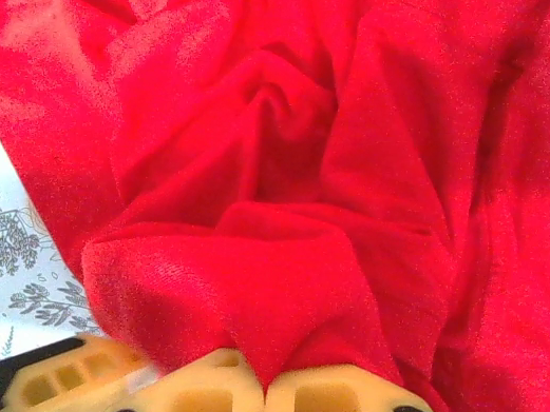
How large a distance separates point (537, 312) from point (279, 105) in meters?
0.15

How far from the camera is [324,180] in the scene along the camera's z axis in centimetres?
19.5

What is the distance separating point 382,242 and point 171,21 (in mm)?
163

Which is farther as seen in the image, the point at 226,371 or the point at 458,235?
the point at 458,235

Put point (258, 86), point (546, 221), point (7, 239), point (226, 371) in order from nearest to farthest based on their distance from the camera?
point (226, 371)
point (546, 221)
point (258, 86)
point (7, 239)

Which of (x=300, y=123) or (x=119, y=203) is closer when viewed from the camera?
(x=300, y=123)

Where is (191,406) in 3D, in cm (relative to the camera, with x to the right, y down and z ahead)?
(-1.5, 3.5, 7.1)

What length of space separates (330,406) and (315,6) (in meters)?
0.20

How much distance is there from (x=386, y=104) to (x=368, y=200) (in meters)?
0.04

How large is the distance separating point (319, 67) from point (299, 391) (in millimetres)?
178

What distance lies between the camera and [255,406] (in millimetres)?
64

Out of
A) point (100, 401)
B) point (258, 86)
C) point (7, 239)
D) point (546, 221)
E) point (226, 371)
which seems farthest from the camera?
point (7, 239)

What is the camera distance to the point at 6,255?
266 mm

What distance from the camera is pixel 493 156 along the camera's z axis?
0.19 metres

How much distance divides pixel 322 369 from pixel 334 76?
163 mm

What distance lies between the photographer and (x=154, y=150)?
0.23m

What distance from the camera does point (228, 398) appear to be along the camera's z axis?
70 mm

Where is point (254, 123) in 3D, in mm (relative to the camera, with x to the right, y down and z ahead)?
(-10, -42, 211)

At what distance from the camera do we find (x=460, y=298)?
190mm

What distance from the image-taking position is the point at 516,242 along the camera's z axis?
18.8 centimetres

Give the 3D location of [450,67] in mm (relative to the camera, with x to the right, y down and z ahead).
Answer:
(79, -62, 187)

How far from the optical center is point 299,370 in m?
0.08
